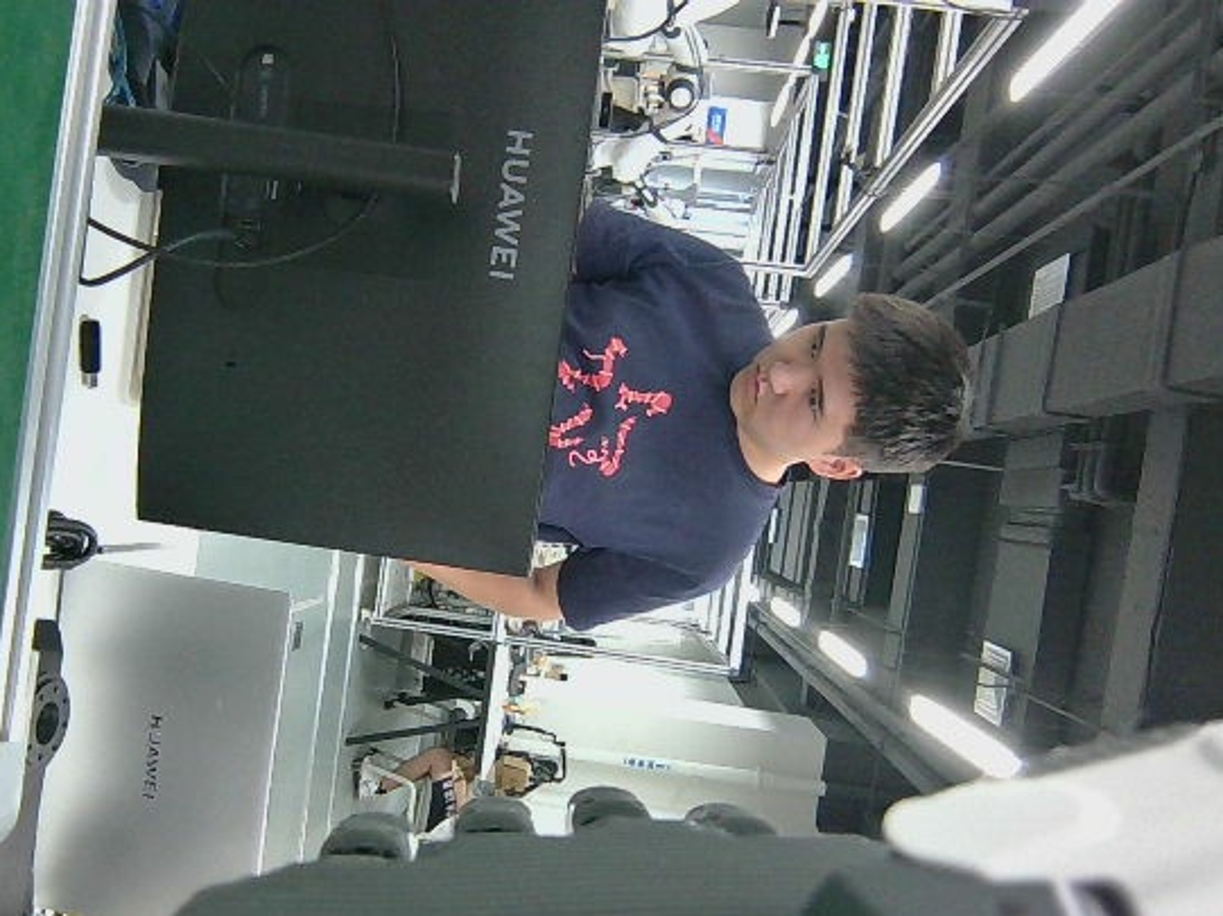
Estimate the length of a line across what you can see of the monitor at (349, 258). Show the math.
Physical size ≈ 30.5 cm
Endpoints: (158, 232), (565, 288)
Apparent size = √((565 - 158)² + (288 - 232)²) = 411 px
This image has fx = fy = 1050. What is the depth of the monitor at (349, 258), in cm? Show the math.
Distance from the camera = focal length × physical size / apparent size = 1050 × 30.5 / 411 = 77.9 cm
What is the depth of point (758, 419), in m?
1.026
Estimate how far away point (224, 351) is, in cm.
77.2
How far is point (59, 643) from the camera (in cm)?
78.8
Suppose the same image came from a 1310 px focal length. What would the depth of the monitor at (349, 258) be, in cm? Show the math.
Distance from the camera = focal length × physical size / apparent size = 1310 × 30.5 / 411 = 97.2 cm
